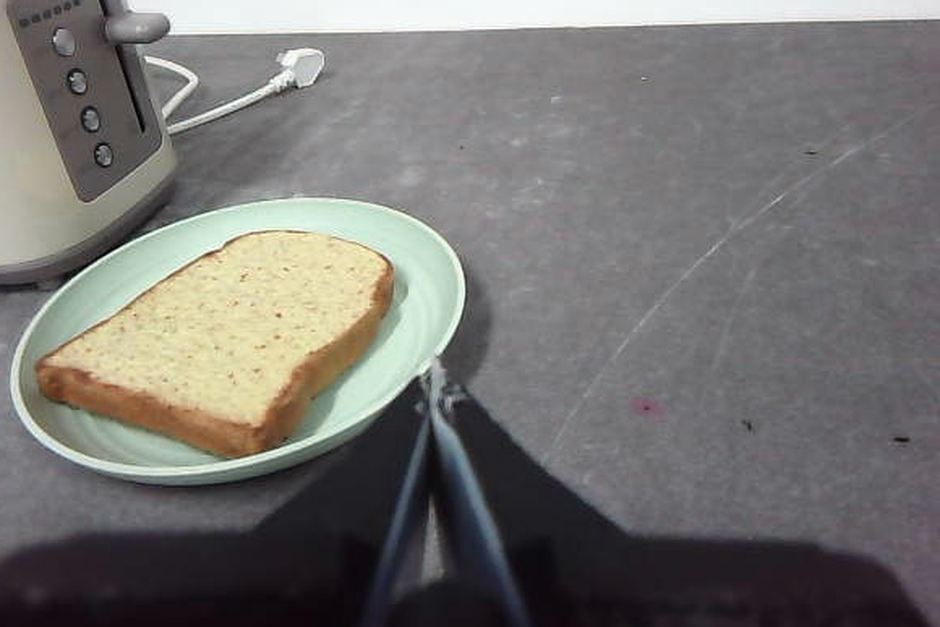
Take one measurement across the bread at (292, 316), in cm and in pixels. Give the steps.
Physical size ≈ 13.6 cm
Edges: (123, 424), (385, 258)
Size in pixels = sqrt((385 - 123)^2 + (424 - 258)^2) = 310 px
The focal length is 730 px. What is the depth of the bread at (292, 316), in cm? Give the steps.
Depth = focal length * physical size / size in pixels = 730 * 13.6 / 310 = 32.0 cm
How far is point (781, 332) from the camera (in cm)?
32.1
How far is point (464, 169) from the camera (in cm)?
48.5
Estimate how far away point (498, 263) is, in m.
0.390
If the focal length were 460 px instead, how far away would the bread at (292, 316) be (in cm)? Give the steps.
Depth = focal length * physical size / size in pixels = 460 * 13.6 / 310 = 20.2 cm
